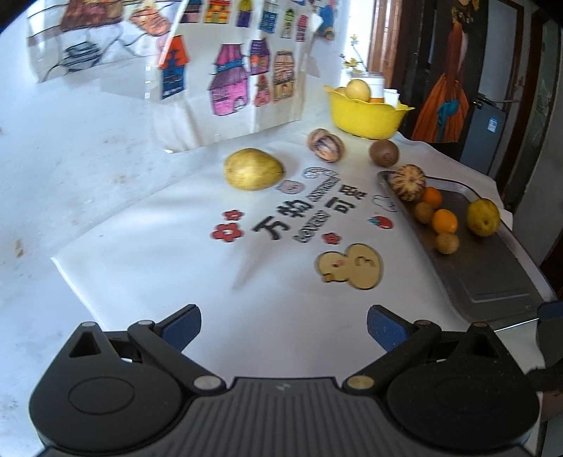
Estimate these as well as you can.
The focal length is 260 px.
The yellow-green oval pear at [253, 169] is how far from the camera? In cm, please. The yellow-green oval pear at [253, 169] sits about 28.6 cm away.
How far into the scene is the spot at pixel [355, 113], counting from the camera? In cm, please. 49.3 cm.
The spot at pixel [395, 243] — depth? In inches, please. Looks like 10.4 in.
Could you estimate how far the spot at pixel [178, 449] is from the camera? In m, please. That's 0.036 m.
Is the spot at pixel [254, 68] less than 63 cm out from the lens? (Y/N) Y
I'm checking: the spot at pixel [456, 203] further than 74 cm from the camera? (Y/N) N
